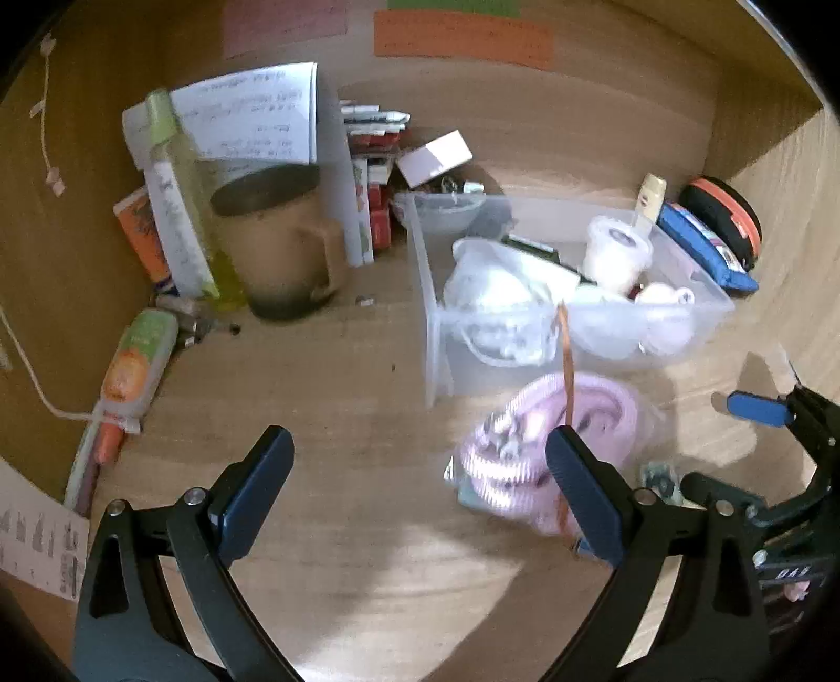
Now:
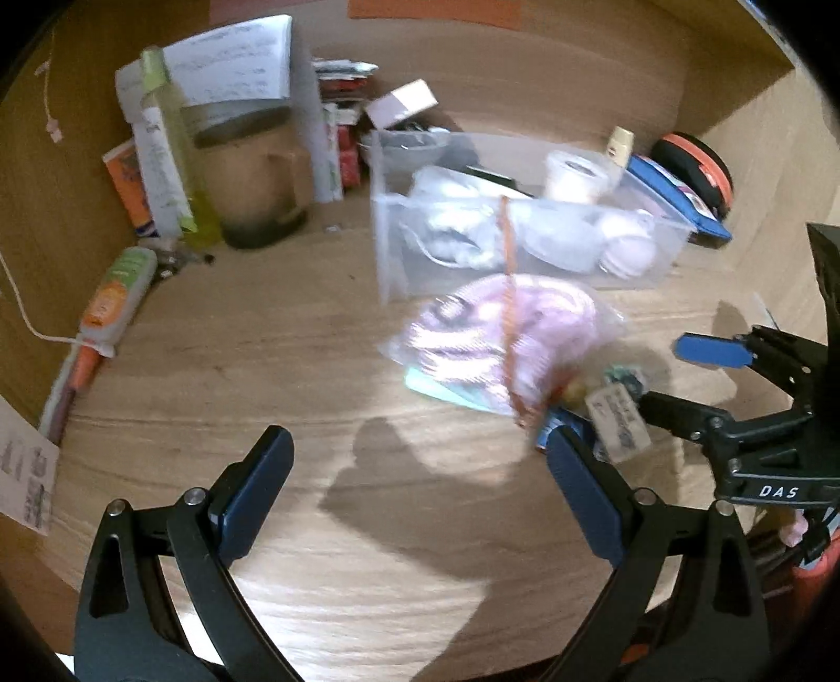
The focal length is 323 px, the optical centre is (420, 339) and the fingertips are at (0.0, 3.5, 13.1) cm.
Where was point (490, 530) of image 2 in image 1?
[534, 625]
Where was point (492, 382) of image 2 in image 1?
[543, 514]
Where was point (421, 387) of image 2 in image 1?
[472, 506]
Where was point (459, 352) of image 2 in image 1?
[512, 483]
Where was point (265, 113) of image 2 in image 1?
[291, 175]
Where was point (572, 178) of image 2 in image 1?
[614, 250]
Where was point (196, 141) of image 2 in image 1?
[215, 207]
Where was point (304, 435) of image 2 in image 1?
[355, 545]
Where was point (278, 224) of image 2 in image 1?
[310, 301]
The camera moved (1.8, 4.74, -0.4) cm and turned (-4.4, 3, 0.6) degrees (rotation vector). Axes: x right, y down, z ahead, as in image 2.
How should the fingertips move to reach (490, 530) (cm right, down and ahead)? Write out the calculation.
In image 1: (534, 625)
Lens distortion: too large to triangulate
Estimated depth ≈ 12.2 cm
Right of the camera ≈ 3.1 cm
Down from the camera ≈ 8.4 cm
Offset = (right, down, depth) - fingertips = (3.1, 8.4, 12.2) - (0.0, 3.5, 13.1) = (3.1, 4.9, -0.9) cm
Between the fingers? no
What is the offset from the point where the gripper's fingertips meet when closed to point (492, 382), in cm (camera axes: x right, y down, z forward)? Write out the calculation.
In image 1: (543, 514)
Lens distortion: too large to triangulate
Estimated depth ≈ 12.8 cm
Right of the camera = (x - centre x) * depth / focal length = (492 - 420) * 12.8 / 323 = 2.9 cm
Down from the camera = (y - centre y) * depth / focal length = (382 - 339) * 12.8 / 323 = 1.7 cm
Offset = (right, down, depth) - fingertips = (2.9, 1.7, 12.8) - (0.0, 3.5, 13.1) = (2.9, -1.8, -0.3) cm
Between the fingers? maybe
